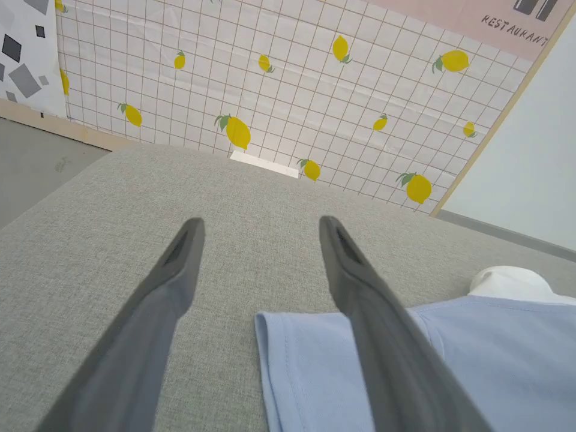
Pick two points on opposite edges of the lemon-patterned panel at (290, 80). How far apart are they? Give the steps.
Actual size ≈ 116.5 cm
Edge pixels: (57, 22), (489, 131)
Apparent size = √((489 - 57)² + (131 - 22)²) = 446 px
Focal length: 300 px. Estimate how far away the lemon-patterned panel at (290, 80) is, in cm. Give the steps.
Depth = focal length × actual size / apparent size = 300 × 116.5 / 446 = 78.4 cm
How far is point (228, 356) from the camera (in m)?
0.18
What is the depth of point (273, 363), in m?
0.18
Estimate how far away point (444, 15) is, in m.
0.64
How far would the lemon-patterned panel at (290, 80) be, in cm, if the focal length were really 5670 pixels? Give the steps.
Depth = focal length × actual size / apparent size = 5670 × 116.5 / 446 = 1481.1 cm
